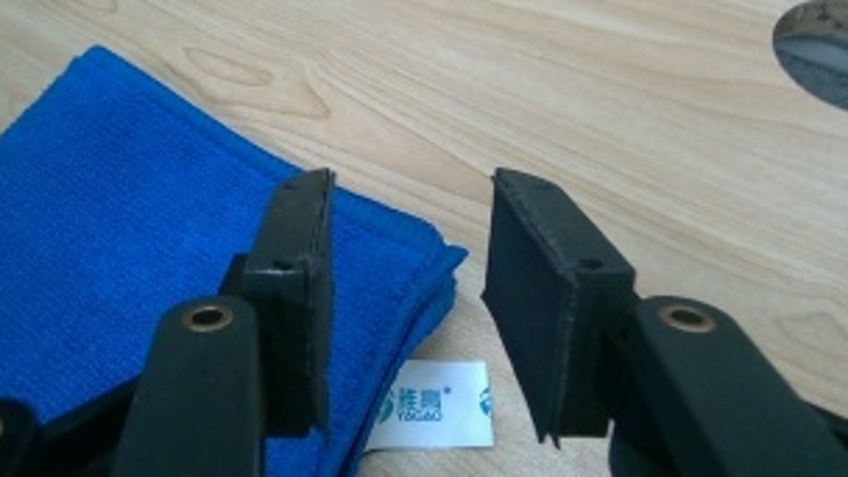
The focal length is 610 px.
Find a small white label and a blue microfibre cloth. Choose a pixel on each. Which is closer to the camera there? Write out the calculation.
Small white label: pixel (433, 411), depth ~ 14.7 cm
Blue microfibre cloth: pixel (90, 230), depth ~ 17.3 cm
Depths: 14.7 < 17.3
Closer to the camera: small white label
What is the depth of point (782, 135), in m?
0.178
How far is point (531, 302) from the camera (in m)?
0.080
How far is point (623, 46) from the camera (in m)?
0.200
